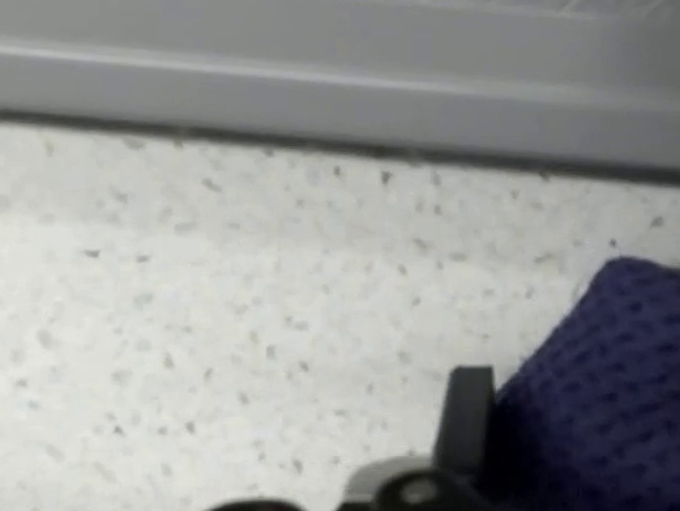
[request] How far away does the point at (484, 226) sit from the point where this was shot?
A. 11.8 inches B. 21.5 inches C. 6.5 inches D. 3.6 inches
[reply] C
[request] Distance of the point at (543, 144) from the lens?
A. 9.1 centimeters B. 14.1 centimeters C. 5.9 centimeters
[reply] B
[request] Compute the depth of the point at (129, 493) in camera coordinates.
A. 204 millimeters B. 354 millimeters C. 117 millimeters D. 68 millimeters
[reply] A
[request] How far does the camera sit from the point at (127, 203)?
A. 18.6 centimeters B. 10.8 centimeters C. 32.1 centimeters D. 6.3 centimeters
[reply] A
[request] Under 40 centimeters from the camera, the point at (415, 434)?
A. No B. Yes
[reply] B
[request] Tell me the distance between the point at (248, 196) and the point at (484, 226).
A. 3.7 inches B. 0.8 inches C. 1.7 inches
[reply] C
